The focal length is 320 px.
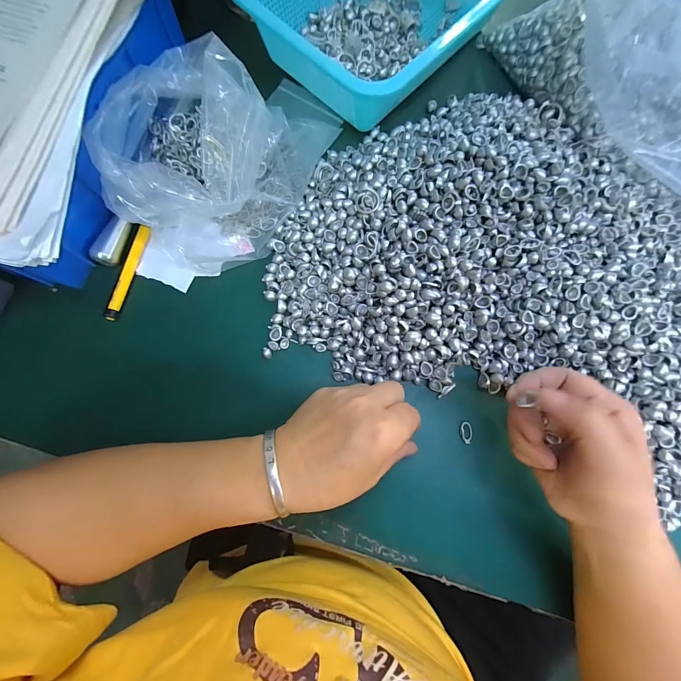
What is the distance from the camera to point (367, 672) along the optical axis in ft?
0.628

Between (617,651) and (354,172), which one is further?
(354,172)

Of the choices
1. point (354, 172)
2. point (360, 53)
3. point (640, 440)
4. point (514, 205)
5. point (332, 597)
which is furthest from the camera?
point (360, 53)

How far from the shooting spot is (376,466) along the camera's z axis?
0.676 ft

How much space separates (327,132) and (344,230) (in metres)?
0.115

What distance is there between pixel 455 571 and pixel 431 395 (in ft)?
0.454

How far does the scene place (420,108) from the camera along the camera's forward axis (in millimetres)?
344

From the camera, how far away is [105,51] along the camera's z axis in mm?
220

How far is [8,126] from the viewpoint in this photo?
7.81 inches

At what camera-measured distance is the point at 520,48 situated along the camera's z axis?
33.3 cm

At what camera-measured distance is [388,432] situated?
20.7 cm

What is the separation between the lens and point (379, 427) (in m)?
0.206

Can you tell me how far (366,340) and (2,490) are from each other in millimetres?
259

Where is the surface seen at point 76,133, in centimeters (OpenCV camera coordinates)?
(-17.1, -13.4, 21.0)

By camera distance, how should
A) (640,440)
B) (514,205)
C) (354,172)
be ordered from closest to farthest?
(640,440) < (514,205) < (354,172)

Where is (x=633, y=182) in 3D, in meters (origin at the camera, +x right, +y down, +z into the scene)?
(0.274, -0.147, 0.304)

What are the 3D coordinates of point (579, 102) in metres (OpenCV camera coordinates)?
(0.223, -0.222, 0.304)

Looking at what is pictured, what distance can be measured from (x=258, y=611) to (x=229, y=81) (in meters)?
0.365

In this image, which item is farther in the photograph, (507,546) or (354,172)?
(354,172)

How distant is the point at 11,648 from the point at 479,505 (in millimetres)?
289

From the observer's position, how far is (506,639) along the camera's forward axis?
1.158 ft

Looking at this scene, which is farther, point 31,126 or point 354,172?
point 354,172

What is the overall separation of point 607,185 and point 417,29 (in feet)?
0.860
